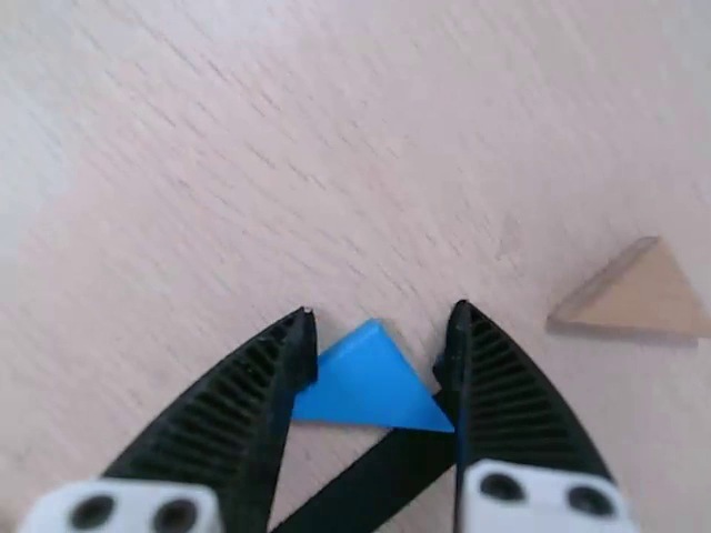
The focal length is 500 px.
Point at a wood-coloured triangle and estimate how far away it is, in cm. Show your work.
Position in the image: (639, 293)
Edges: (627, 340), (637, 240)
Size in pixels = √((637 − 627)² + (340 − 240)²) = 100 px
Real size ≈ 2.7 cm
Depth = focal length × real size / size in pixels = 500 × 2.7 / 100 = 13.5 cm
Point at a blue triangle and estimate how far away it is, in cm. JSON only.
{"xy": [369, 384], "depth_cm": 12.1}
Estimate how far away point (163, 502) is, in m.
0.074
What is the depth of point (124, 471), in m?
0.082
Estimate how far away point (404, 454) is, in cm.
12.8
